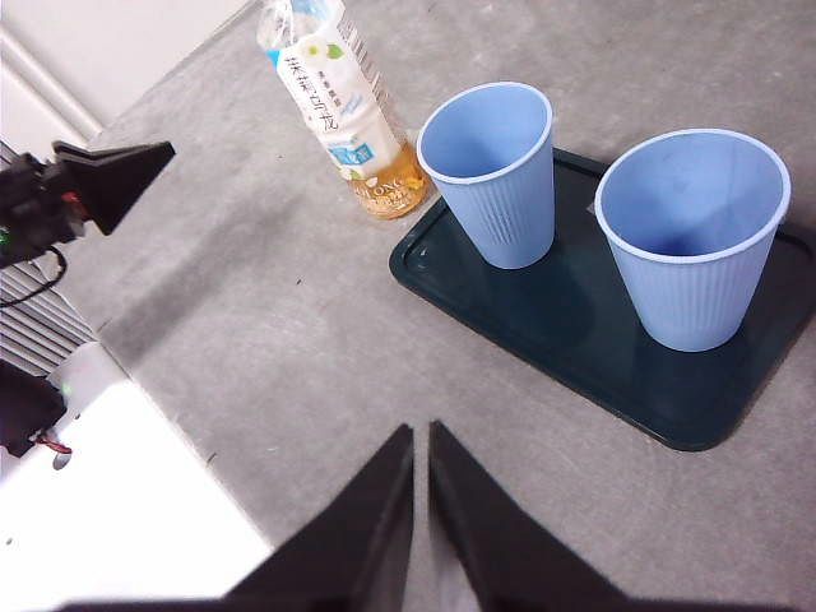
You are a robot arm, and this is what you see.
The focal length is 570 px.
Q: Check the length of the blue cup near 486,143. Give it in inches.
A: 4.8
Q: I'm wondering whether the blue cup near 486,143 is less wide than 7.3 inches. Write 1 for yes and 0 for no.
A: 1
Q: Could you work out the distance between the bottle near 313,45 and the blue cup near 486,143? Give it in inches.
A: 5.1
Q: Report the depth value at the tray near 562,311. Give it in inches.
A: 15.2
